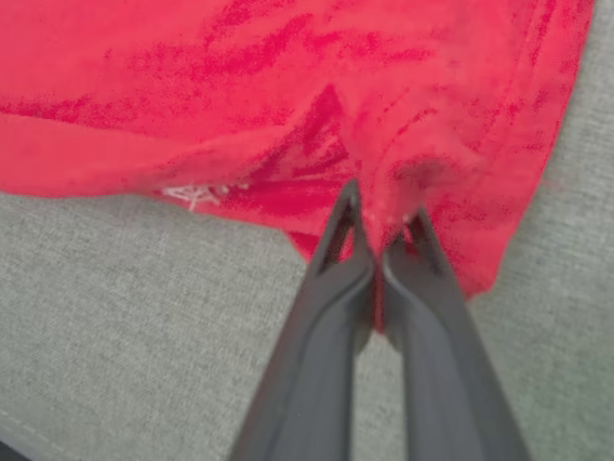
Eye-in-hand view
Could you check if the point at (x=529, y=260) is closer to the camera than 20 cm? Answer yes or no.

Yes

What depth does the camera see the point at (x=479, y=80) at in cm?

About 14.4 cm

Determine whether the point at (x=156, y=433) is located at a distance greater than 8 cm from the camera. Answer yes or no.

Yes

Depth reading at the point at (x=461, y=210) in cm?

About 14.1 cm

Farther one, the point at (x=266, y=252) or the point at (x=490, y=247)?

The point at (x=266, y=252)

Less than 44 cm from the camera: is that where the point at (x=107, y=410) is? Answer yes or no.

Yes

How long would a straight line from the point at (x=461, y=210) to the point at (x=266, y=252) be in cm?

About 5.9 cm

